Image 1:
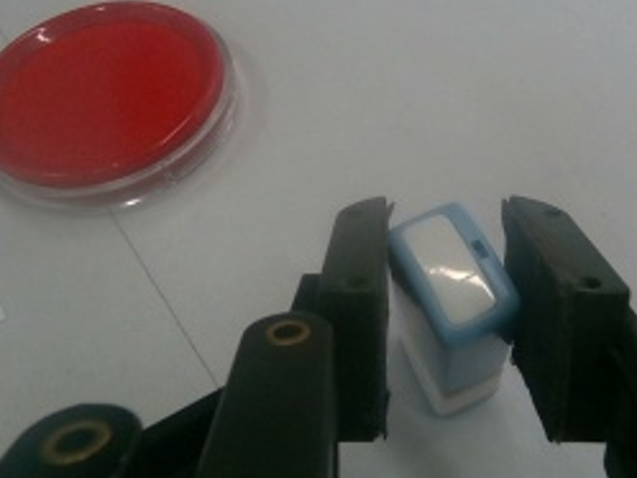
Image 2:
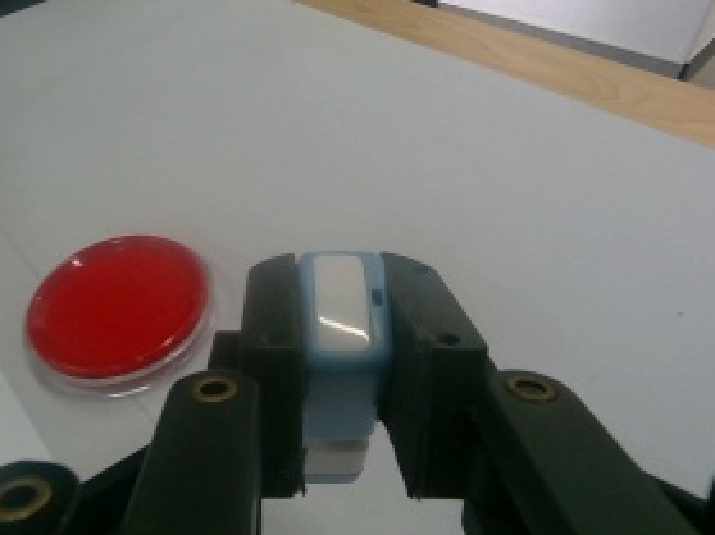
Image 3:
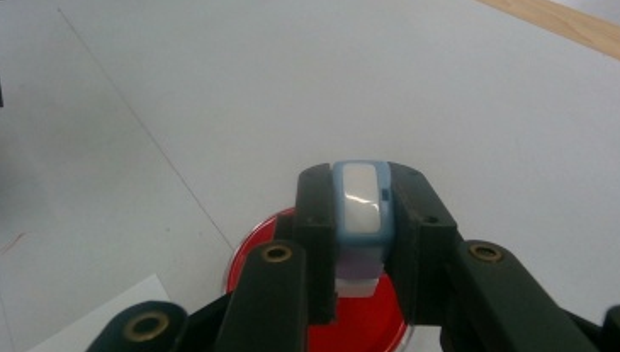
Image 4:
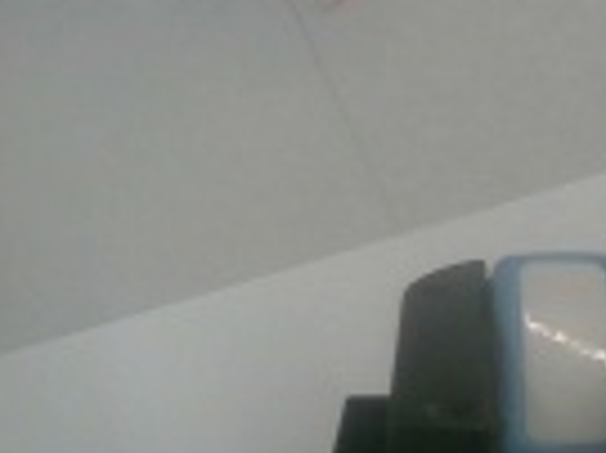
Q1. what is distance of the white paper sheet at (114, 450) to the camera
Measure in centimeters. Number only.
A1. 14.4

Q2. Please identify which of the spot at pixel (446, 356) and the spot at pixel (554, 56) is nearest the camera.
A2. spot at pixel (446, 356)

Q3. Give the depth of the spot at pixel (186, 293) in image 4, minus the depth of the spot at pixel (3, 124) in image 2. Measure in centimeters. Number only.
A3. -18.6

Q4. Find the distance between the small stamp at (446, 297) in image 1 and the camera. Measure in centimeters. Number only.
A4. 7.9

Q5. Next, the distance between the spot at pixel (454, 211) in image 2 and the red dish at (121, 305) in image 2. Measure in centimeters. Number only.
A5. 16.3

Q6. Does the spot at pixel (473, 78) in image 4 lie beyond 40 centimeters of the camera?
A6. No

